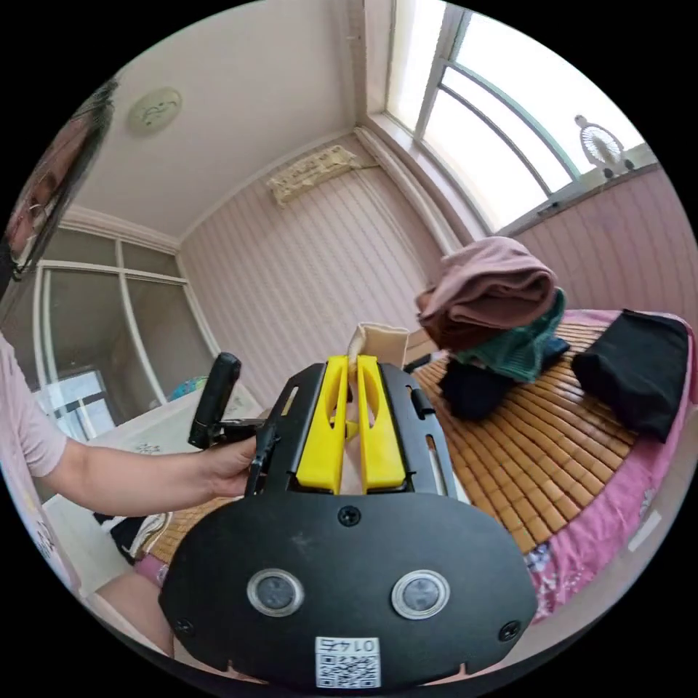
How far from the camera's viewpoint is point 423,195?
1.745 m

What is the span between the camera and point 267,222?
2090mm

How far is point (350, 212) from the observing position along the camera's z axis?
2017 millimetres

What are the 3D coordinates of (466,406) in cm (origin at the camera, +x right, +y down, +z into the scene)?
(27.9, 11.9, 43.5)

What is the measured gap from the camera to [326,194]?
1.998 metres

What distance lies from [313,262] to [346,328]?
83.6 cm

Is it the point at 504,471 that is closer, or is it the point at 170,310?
the point at 504,471

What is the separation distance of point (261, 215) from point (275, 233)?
37.4cm

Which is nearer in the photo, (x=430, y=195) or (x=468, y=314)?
(x=468, y=314)

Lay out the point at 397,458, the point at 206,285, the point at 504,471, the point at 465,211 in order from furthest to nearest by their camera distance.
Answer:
1. the point at 206,285
2. the point at 465,211
3. the point at 504,471
4. the point at 397,458

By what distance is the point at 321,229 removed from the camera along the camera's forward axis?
2.067 meters

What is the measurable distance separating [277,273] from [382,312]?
4.196 feet

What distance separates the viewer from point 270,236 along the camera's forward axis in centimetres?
211.6

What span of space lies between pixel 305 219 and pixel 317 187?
19.53 inches

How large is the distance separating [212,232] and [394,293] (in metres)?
2.611

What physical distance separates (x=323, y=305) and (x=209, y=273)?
170.0cm

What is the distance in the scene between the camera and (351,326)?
214.3cm

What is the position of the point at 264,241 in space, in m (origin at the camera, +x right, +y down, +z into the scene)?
(-1.038, -1.394, 2.129)

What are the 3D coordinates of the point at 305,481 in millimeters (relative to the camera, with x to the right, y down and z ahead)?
(-14, 40, 58)

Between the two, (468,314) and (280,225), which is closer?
(468,314)

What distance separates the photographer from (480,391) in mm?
424

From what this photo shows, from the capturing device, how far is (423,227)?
1982mm

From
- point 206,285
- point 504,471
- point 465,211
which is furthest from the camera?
point 206,285
